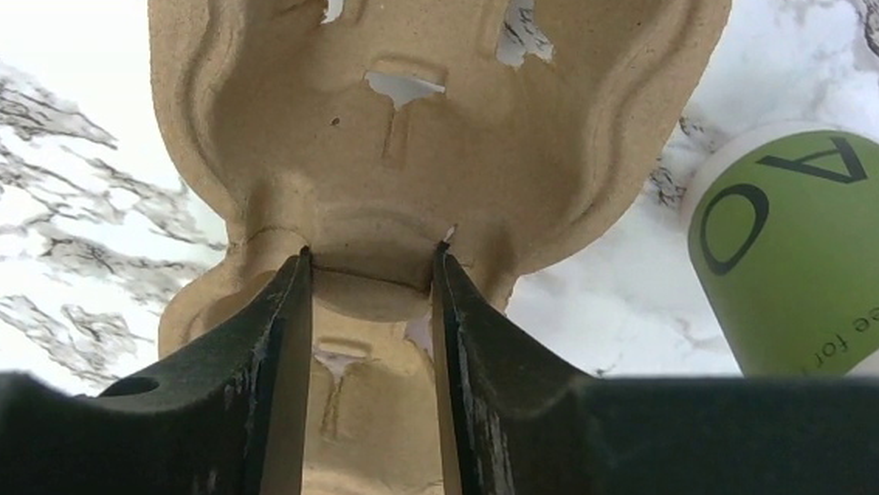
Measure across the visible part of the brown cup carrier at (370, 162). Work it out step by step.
True size ≈ 10.1 cm
Endpoints: (175, 162), (653, 162)
Apparent size = 653 - 175 = 478 px
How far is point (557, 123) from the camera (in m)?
0.138
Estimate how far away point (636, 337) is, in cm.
24.1
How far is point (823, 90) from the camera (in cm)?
18.8
